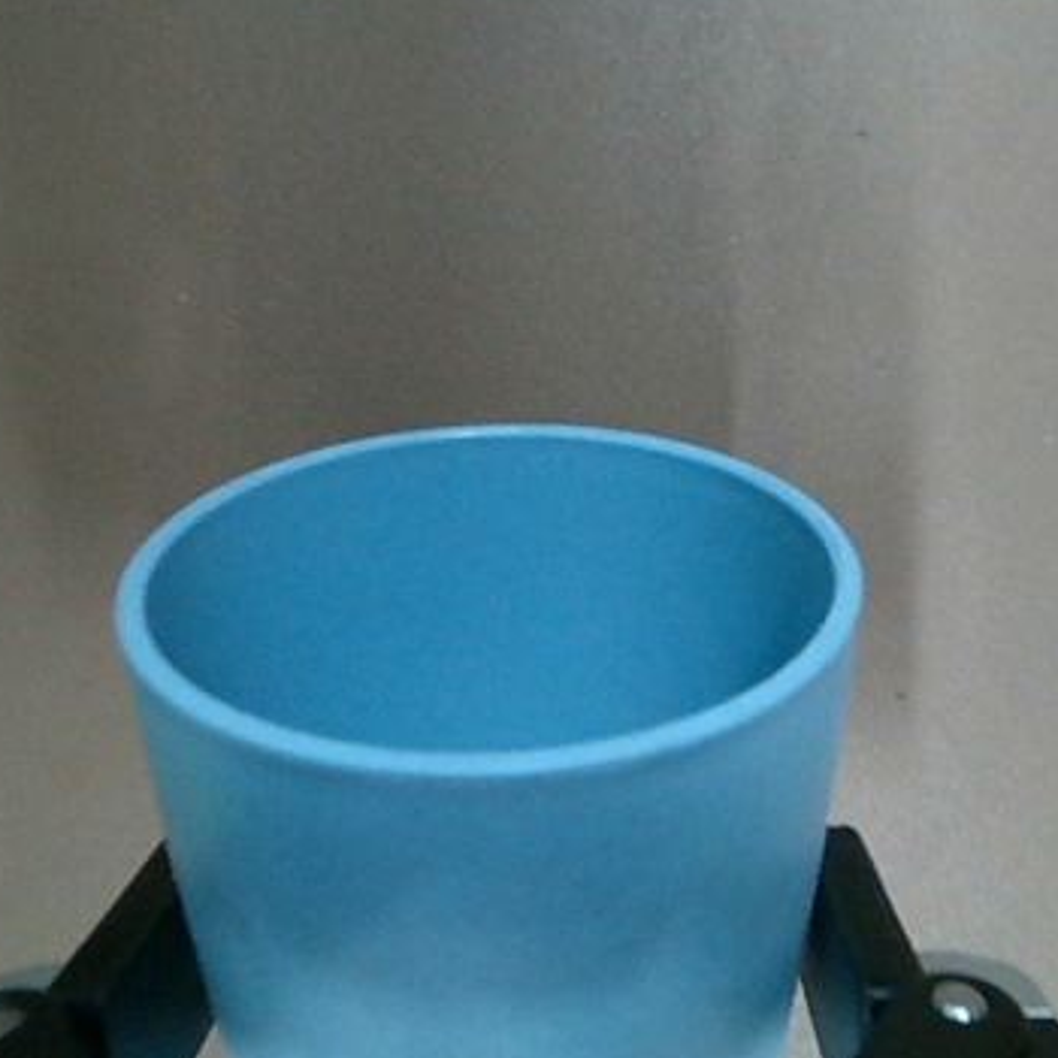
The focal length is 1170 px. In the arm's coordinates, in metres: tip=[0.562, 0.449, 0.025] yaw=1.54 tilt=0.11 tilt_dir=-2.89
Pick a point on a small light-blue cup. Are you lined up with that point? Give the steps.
Small light-blue cup: at (494, 690)
Where the gripper would land: (513, 881)
Gap right in the image ≈ -0.003 m
Gap up in the image ≈ 0.026 m
Image right, in the arm's axes = (cos(yaw), sin(yaw)) = (cos(1.54), sin(1.54)) = (0.031, 1.000)
Image up, in the arm's axes = (-sin(yaw), cos(yaw)) = (-1.000, 0.031)
Move = gap right × image right + gap up × image up = -0.003 × (0.031, 1.000) + 0.026 × (-1.000, 0.031) = (-0.026, -0.002) m
Target = tip + move = (0.562, 0.449) + (-0.026, -0.002) = (0.536, 0.447) m
Distance to move = √((-0.026)² + (-0.002)²) = 0.026 m
Lined up (within 0.02 m)? 0.026 ≥ 0.02, so no
